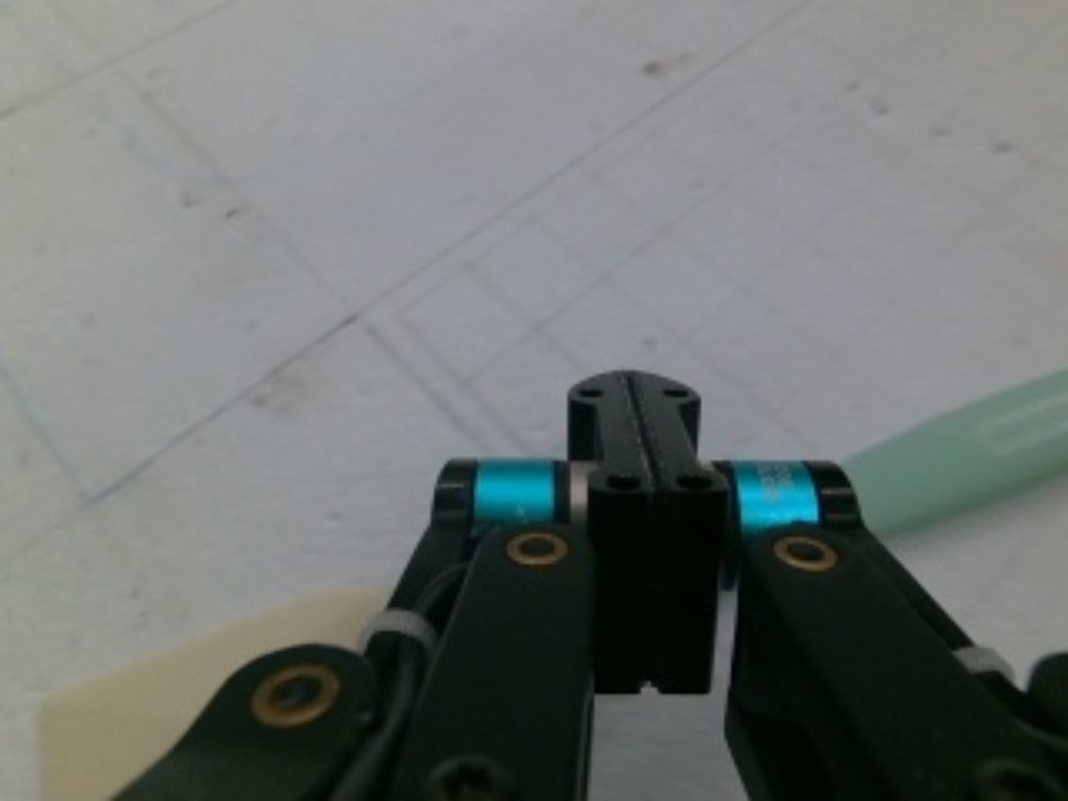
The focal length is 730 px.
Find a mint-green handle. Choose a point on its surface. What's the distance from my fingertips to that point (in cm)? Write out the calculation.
Where the fingertips would meet: pixel (619, 448), depth ~ 11.4 cm
Mint-green handle: pixel (1042, 425), depth ~ 13.5 cm
Ahead = object depth - fingertip depth = 13.5 - 11.4 = 2.1 cm
Right of the fingertips ~ 8.1 cm
Down from the fingertips ~ -0.3 cm
Total distance = sqrt(ahead**2 + right**2 + down**2) = sqrt(2.1**2 + 8.1**2 + (-0.3)**2) = 8.4 cm
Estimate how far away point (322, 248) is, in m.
0.170
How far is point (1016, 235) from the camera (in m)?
0.162
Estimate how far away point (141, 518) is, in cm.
13.7
